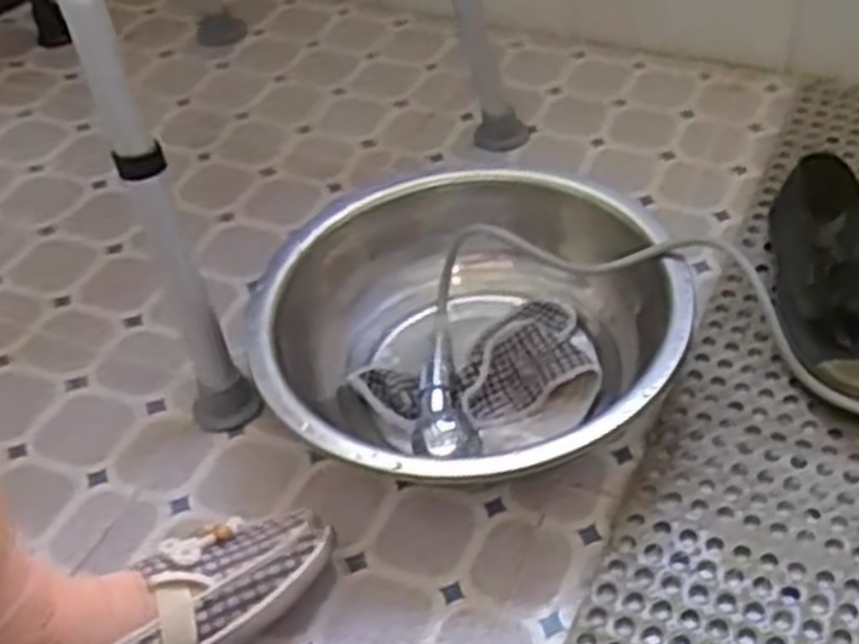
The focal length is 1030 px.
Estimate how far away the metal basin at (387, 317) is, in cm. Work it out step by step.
Edge pixels: (249, 323), (697, 323)
Actual span ~ 34.8 cm
Span in pixels = 697 - 249 = 448 px
Distance = focal length * actual span / span in pixels = 1030 * 34.8 / 448 = 80.0 cm
